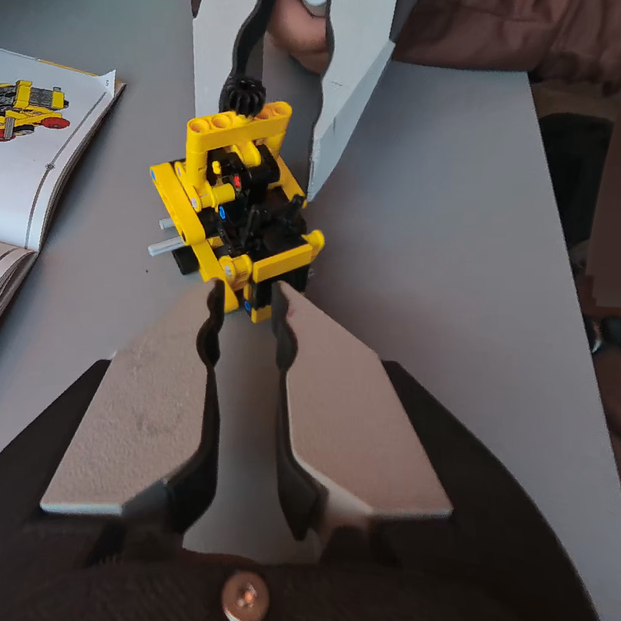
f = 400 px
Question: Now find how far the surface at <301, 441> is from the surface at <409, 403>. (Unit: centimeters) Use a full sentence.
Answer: Between the surface at <409, 403> and the surface at <301, 441>, the distance is 2.6cm.

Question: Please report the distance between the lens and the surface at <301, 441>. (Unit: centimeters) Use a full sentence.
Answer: The range from the camera to the surface at <301, 441> is 7.5cm.

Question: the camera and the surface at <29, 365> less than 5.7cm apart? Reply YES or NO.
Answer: NO

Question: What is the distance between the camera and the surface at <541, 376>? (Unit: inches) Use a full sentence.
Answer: Along the camera's viewing axis, the surface at <541, 376> is 8.2in out.

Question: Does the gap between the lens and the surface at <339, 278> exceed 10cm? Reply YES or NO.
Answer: YES

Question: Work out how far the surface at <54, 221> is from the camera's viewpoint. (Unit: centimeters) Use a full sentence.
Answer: From where the picture was taken, the surface at <54, 221> is about 16.8cm away.

